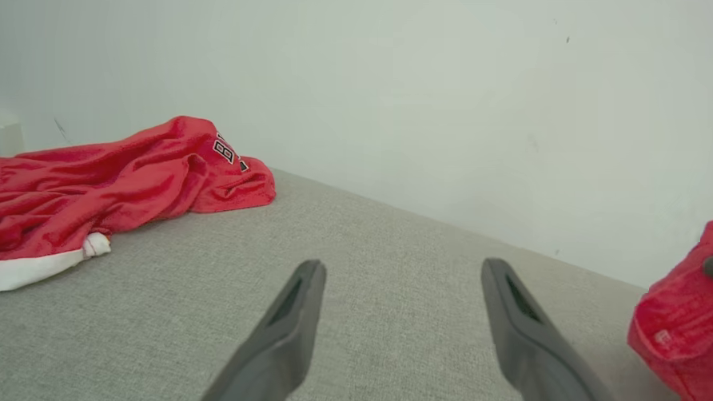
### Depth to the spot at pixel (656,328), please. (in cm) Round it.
Looks like 17 centimetres.

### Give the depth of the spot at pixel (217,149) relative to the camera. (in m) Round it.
The camera is 0.39 metres from the spot at pixel (217,149).

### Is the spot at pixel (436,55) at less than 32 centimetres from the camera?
no

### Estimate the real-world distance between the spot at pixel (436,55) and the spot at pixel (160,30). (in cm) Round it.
Roughly 46 centimetres in a straight line.

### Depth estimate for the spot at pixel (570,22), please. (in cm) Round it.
Looks like 56 centimetres.

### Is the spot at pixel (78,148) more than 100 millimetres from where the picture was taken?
yes

